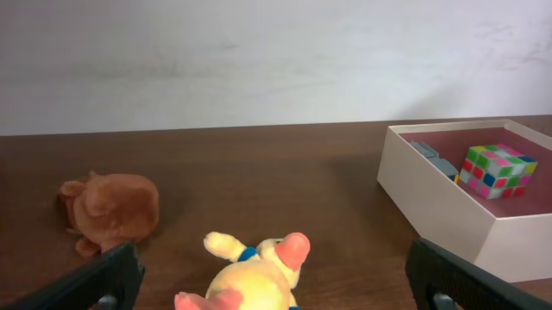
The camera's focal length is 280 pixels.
**From the camera's view, to sweep the plush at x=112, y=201 away from the gripper, do you sweep to the left?**
yes

**If you tore the picture into two strips with a vertical tear separating the cube at x=497, y=171 from the plush, which strip would the cube at x=497, y=171 be on, the right or left strip?**
right

